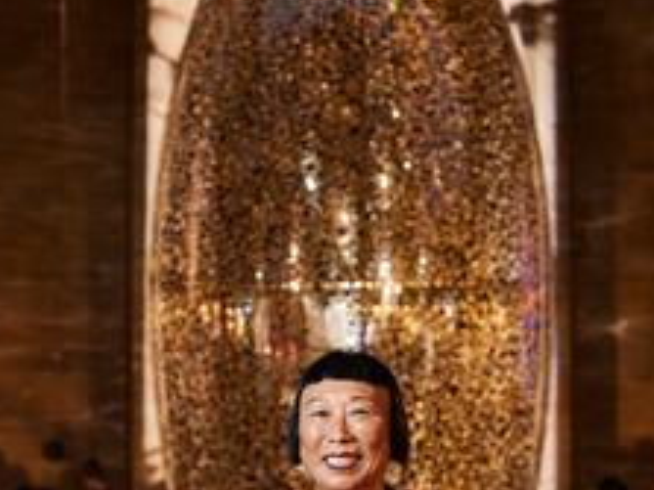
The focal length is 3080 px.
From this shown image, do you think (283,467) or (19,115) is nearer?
(283,467)

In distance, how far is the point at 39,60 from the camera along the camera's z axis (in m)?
29.4

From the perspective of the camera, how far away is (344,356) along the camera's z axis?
6.96 metres

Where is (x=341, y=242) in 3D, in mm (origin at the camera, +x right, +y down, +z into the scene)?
(67, -13, 14181)

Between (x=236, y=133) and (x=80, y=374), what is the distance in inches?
585

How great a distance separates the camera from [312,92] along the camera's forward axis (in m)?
14.4

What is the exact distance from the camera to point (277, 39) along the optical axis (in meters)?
14.5

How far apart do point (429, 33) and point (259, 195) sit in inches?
43.5

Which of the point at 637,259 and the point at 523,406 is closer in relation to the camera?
the point at 523,406

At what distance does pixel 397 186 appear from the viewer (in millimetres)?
14241

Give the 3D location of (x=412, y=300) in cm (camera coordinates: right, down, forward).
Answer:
(39, 26, 1413)

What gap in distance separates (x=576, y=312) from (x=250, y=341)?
49.5 feet

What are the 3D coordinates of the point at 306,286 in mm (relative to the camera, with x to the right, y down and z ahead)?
(-94, 189, 14168)

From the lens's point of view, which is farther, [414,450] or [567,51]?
[567,51]

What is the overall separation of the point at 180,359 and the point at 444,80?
1796mm

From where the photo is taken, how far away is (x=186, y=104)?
581 inches

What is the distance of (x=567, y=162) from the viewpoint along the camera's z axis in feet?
92.6

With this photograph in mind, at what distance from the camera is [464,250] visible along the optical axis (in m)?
14.3

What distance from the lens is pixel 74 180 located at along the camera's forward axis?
2930 centimetres

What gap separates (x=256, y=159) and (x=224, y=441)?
1320mm

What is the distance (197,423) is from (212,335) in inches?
16.3
